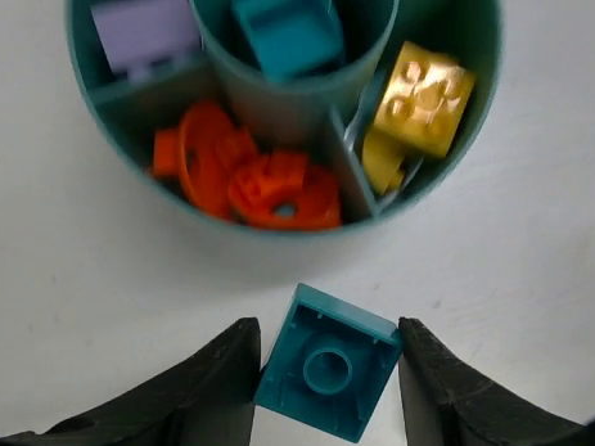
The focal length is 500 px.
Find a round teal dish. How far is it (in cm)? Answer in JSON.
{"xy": [438, 4], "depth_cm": 19.9}
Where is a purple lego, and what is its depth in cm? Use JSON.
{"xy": [147, 28], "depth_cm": 16.8}
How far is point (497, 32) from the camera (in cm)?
17.9
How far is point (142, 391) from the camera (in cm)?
9.1
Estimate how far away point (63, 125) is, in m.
0.25
